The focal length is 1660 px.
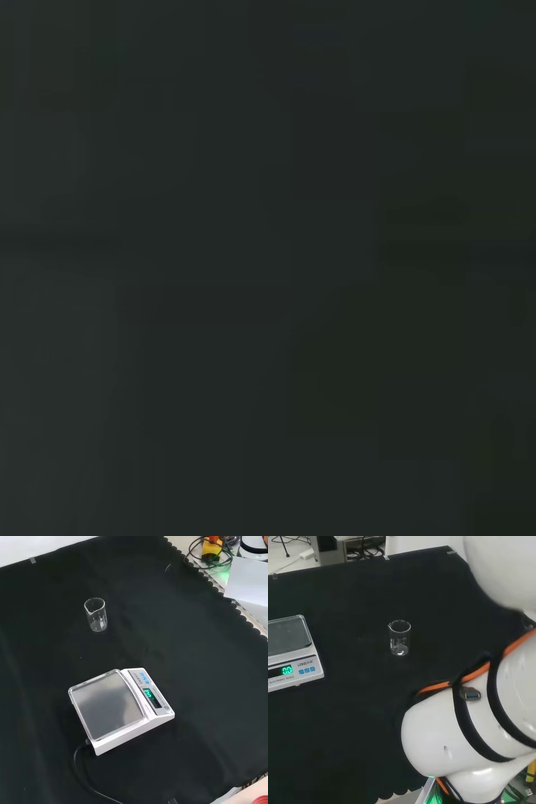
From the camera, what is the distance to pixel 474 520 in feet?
2.069

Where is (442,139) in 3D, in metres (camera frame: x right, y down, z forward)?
(0.083, -0.061, 0.802)

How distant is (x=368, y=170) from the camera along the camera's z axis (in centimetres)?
78.3

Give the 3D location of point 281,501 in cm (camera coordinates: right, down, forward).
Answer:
(0.5, 9.0, 63.6)

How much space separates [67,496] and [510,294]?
21.8 cm

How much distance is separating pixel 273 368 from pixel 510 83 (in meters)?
0.231

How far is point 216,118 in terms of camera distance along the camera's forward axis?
0.809m

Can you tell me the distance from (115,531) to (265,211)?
0.638 feet

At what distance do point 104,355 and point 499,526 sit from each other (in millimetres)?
180

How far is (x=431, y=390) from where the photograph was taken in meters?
0.681

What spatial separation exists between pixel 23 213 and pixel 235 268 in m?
0.101

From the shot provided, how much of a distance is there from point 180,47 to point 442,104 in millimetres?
135

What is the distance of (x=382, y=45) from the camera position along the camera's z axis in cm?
85.5

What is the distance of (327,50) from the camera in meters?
0.852

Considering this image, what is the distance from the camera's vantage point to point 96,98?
816mm

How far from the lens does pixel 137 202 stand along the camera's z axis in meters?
0.761

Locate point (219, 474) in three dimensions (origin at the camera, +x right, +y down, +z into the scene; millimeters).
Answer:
(-19, 81, 645)

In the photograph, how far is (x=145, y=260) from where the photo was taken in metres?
0.734
